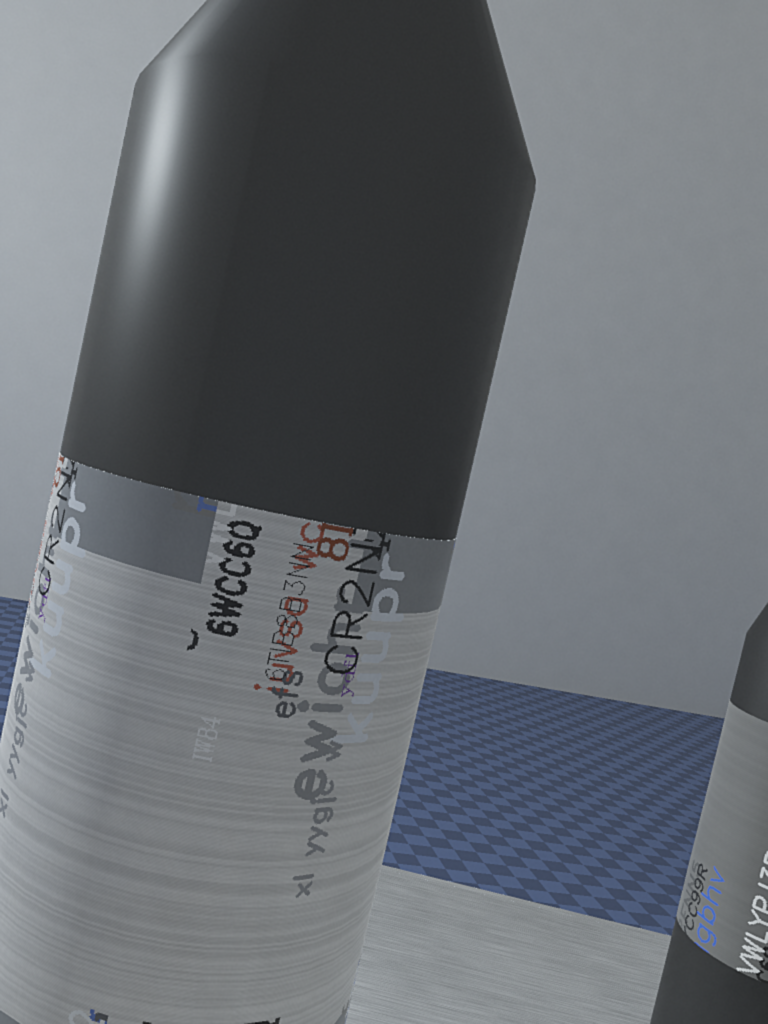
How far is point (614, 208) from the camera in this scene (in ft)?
9.17

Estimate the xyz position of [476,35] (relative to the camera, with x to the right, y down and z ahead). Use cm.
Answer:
(1.8, -9.3, 19.0)

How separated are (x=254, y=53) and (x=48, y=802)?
14.2 centimetres

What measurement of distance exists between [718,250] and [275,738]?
118.14 inches

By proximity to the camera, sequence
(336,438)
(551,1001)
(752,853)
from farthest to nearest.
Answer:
(551,1001)
(752,853)
(336,438)

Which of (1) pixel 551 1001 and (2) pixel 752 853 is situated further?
(1) pixel 551 1001

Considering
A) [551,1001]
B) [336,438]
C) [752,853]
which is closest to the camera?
[336,438]

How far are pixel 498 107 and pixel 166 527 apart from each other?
0.336 feet

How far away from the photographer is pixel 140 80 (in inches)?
7.56

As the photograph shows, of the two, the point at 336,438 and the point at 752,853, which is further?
the point at 752,853

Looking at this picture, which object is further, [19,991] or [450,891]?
[450,891]

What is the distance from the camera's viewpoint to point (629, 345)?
2852 millimetres

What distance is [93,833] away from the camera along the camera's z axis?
0.18m

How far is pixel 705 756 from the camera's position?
2497mm

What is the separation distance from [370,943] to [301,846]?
0.600ft

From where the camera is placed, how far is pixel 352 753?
0.19m

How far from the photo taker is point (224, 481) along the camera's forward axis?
0.17 metres

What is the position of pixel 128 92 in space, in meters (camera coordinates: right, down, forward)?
(-0.645, -1.059, 2.462)

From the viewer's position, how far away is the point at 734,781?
1.008 ft

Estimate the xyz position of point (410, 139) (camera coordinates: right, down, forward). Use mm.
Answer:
(5, -66, 174)

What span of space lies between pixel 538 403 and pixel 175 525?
2694 millimetres

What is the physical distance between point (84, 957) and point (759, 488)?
3.08 meters

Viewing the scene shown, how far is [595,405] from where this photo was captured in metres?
2.85
